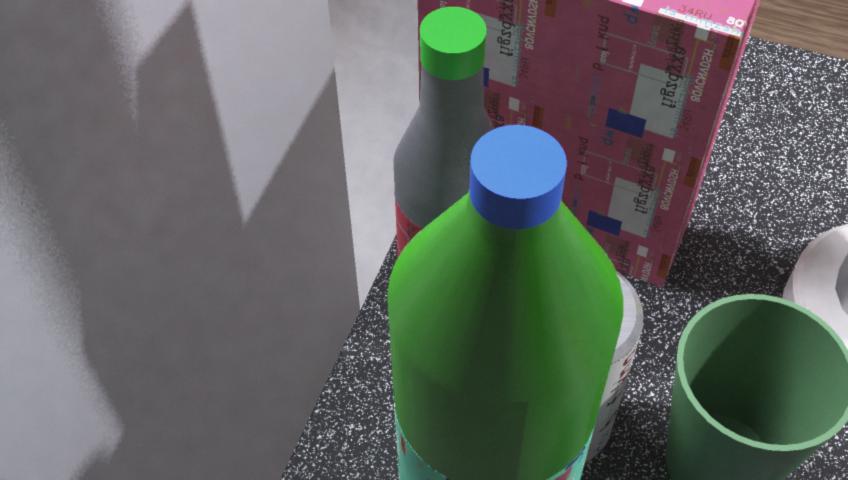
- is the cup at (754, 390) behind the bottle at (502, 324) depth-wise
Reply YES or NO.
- YES
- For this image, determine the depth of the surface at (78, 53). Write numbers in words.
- Six hundred eight millimetres
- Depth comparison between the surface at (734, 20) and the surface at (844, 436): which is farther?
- The surface at (844, 436)
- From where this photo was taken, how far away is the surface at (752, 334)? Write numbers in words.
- Five hundred sixty-eight millimetres
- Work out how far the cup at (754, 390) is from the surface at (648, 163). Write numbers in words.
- One hundred thirty-nine millimetres
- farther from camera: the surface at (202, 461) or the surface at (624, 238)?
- The surface at (202, 461)
